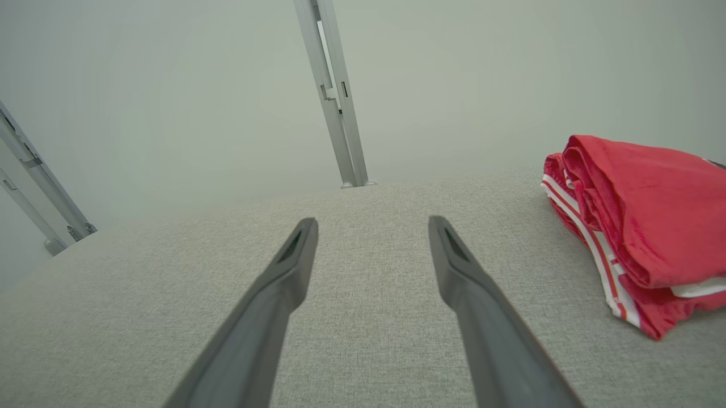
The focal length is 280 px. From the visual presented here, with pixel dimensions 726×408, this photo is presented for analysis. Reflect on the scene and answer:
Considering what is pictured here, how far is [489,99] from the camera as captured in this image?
0.638 m

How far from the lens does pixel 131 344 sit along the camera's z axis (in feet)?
0.838

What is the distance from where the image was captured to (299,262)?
8.7 centimetres

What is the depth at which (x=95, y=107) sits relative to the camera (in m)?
0.767

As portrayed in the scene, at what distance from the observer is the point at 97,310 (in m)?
0.309

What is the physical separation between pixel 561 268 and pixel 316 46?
0.635 m

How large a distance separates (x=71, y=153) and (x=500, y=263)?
1.226 metres

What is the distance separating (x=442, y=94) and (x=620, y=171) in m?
0.482

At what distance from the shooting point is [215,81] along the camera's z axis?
0.699 m

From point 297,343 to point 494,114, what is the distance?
0.647 metres

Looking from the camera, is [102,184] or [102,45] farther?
[102,184]

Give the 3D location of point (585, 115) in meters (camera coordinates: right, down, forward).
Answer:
(0.515, -0.198, 0.629)

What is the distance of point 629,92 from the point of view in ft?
1.950

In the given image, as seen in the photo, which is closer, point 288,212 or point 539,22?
point 288,212

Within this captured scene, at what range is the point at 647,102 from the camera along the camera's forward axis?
598 mm

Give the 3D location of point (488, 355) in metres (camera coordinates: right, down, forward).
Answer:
(0.028, 0.034, 0.061)

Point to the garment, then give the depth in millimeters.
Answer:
[641, 227], 192 millimeters

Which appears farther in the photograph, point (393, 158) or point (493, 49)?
point (393, 158)
